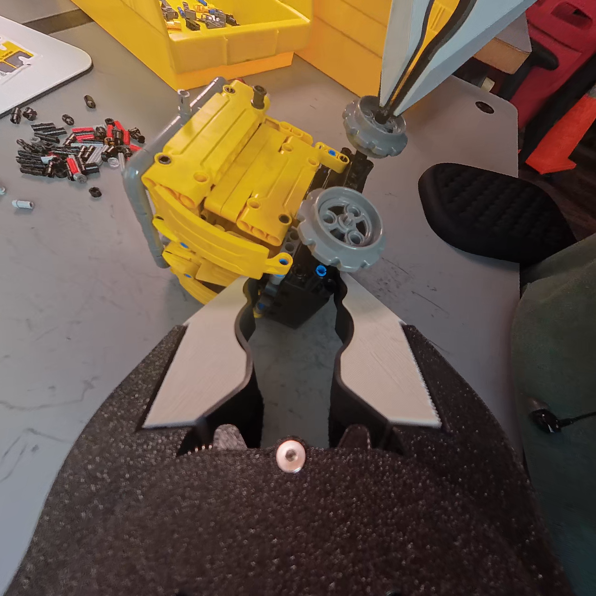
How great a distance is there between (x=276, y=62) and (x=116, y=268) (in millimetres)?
353

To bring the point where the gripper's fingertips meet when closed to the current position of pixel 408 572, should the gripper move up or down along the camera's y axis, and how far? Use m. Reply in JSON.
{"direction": "down", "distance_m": 0.057}

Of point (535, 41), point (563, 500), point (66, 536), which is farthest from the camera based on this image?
point (535, 41)

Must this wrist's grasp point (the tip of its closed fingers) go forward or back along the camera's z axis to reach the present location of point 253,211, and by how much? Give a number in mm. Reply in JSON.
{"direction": "back", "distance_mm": 34}

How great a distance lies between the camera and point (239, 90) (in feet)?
0.450

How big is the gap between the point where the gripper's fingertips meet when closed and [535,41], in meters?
1.153

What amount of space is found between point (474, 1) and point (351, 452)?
161mm

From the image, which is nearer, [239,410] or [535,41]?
[239,410]

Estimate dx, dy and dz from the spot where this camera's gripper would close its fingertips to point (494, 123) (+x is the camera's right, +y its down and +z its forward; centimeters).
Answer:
(33.0, -28.0, 26.8)

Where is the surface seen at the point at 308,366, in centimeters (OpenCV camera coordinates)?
(0.7, 4.8, 17.5)

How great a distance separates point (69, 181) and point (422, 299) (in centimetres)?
31.0

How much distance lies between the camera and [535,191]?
30.9cm

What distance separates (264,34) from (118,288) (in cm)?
32.7

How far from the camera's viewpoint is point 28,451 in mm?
126

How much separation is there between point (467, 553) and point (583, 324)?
0.212 meters

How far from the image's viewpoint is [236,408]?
0.068 meters

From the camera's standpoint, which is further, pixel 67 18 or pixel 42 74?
pixel 67 18

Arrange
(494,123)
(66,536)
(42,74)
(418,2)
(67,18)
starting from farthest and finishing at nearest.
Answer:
(494,123) → (67,18) → (42,74) → (418,2) → (66,536)

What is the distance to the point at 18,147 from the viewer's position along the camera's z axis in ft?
0.675

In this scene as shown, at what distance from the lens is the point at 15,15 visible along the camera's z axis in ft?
0.929

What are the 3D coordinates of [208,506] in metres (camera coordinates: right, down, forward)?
(-0.016, 0.037, 0.045)

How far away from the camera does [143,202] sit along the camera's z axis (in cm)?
11.2

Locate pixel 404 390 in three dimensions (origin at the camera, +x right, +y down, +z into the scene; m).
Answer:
(0.030, 0.026, 0.070)

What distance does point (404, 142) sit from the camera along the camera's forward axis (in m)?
0.138

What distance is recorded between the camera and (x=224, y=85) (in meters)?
0.135

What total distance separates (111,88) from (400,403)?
1.271 feet

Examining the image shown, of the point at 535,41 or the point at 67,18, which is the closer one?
the point at 67,18
